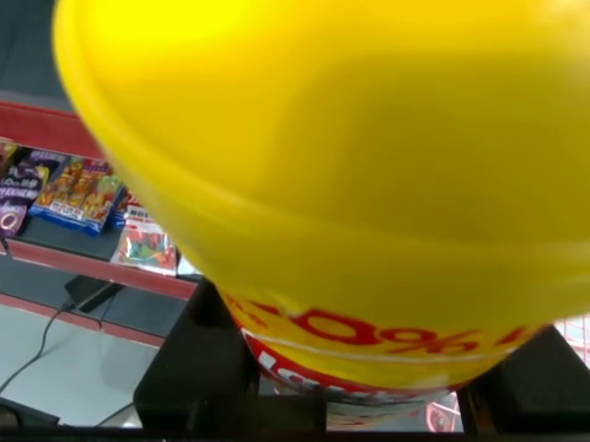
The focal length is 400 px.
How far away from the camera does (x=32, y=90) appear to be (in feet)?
1.216

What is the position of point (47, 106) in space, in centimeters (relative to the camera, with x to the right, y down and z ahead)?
(-21.5, -10.0, 35.7)

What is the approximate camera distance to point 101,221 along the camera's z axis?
77.2cm

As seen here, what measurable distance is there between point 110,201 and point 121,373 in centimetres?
61.2

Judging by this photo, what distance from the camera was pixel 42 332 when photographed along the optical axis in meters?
1.239

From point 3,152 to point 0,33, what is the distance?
55.5cm

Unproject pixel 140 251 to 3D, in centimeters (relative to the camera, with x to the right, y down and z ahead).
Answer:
(-28.2, 5.6, 74.8)

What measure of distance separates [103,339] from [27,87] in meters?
1.004

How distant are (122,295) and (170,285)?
497mm

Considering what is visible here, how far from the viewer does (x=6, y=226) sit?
0.806m

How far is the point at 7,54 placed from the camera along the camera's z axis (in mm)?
404

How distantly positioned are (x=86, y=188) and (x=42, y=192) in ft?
0.295

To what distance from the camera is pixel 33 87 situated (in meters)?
0.372

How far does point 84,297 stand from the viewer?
1125 millimetres

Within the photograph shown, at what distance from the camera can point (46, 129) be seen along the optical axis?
14.52 inches

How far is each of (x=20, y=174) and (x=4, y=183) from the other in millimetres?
34

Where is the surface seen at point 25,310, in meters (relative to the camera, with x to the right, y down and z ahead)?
(-0.776, 0.257, 1.189)

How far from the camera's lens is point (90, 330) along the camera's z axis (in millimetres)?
1218
